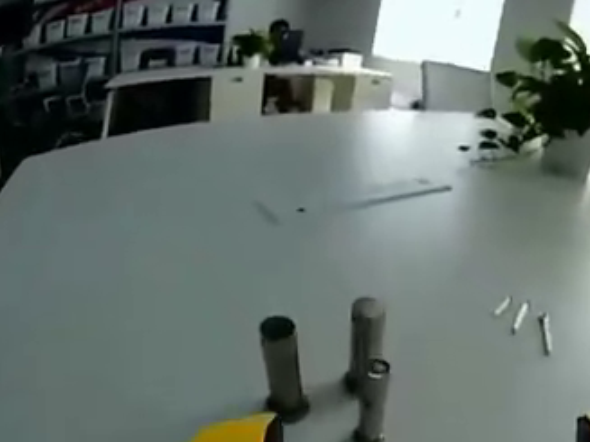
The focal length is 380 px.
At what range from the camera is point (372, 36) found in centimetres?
412.2

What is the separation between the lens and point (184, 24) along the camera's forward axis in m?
4.358

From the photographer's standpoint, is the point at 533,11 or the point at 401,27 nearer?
the point at 533,11

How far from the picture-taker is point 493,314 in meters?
0.283

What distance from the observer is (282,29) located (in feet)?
11.347

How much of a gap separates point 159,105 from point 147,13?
122.6cm

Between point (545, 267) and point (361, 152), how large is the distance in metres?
0.425

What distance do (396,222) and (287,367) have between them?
28.7 cm

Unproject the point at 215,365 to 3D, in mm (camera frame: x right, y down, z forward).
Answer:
(-59, 94, 247)

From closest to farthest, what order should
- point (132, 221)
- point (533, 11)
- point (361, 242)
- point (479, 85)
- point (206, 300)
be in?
point (206, 300) < point (361, 242) < point (132, 221) < point (479, 85) < point (533, 11)

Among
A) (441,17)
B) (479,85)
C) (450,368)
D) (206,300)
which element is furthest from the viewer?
(441,17)

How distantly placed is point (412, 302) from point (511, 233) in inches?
8.42

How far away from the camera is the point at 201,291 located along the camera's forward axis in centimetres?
32.3

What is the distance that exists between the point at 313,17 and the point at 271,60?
238.5cm

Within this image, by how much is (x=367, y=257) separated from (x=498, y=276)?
0.134 metres

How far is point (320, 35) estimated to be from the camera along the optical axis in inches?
202.81

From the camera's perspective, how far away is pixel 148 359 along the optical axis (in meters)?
0.250

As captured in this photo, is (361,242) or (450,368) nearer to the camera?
(450,368)

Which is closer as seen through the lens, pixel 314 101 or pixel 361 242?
pixel 361 242

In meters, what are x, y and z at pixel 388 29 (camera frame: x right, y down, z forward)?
(0.898, -2.169, 3.860)

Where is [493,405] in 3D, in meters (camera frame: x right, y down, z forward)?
(0.120, 0.119, 0.200)

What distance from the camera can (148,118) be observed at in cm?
458.0

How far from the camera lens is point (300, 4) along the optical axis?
503.3 cm
